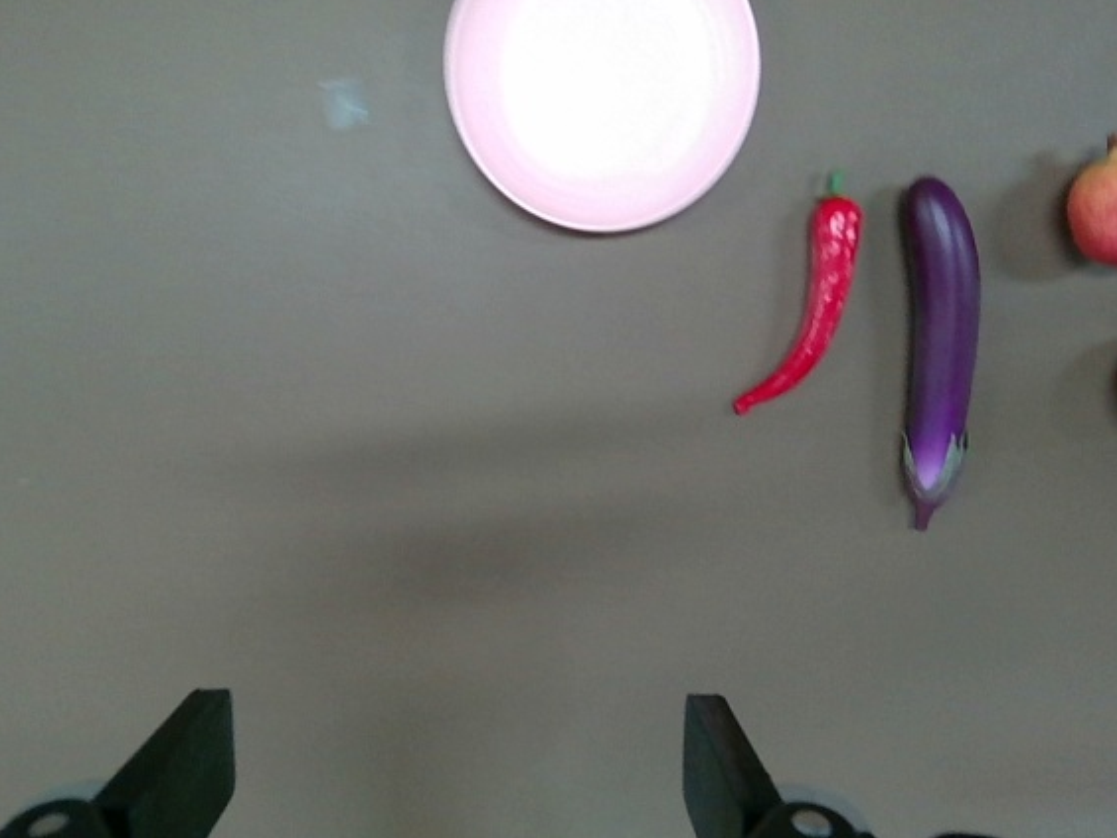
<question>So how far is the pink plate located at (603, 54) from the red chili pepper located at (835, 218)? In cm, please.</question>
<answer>about 18.6 cm</answer>
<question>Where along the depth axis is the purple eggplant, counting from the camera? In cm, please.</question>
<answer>about 50.2 cm</answer>
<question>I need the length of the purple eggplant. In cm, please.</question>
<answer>about 22.3 cm</answer>
